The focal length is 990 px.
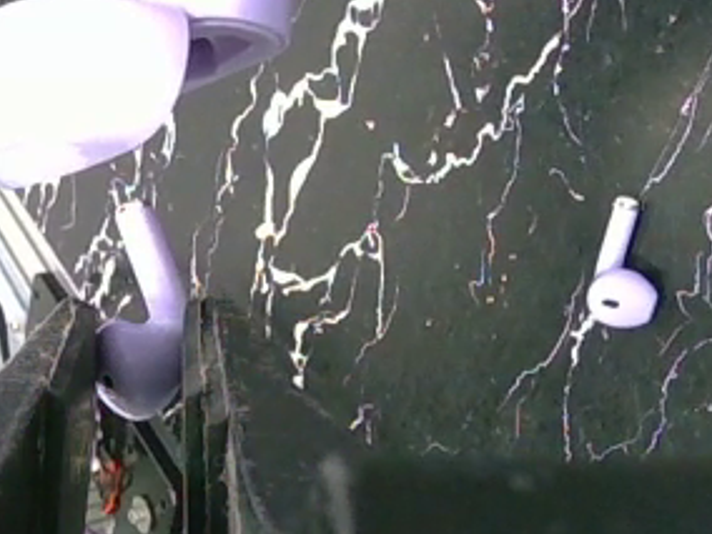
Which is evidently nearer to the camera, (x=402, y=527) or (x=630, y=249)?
(x=402, y=527)

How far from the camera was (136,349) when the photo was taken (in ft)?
0.46

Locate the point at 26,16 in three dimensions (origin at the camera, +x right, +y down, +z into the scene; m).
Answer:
(-0.043, -0.033, 0.122)

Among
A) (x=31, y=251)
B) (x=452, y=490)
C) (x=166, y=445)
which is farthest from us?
(x=31, y=251)

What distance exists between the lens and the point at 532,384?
30.5 cm

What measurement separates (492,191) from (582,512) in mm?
275

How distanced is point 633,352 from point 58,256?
0.40 metres

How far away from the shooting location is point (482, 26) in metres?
0.30

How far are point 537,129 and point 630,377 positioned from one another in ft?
0.24

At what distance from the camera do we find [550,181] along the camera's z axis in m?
0.29

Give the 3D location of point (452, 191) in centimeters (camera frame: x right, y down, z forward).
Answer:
(3.0, -2.4, 32.0)

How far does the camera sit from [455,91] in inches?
12.34

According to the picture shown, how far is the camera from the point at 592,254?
28.2 cm

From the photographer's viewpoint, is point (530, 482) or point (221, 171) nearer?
point (530, 482)

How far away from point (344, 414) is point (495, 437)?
7.5cm

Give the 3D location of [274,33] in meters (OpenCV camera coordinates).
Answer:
(-0.011, -0.031, 0.129)

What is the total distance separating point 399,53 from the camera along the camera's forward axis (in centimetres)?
33.0

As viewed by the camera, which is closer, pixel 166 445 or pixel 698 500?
pixel 698 500

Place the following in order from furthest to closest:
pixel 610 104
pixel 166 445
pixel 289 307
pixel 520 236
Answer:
pixel 166 445, pixel 289 307, pixel 520 236, pixel 610 104

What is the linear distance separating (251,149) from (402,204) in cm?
9.2

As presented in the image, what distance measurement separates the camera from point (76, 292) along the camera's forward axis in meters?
0.57

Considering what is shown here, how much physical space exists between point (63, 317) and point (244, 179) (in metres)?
0.29

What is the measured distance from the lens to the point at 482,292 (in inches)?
12.41
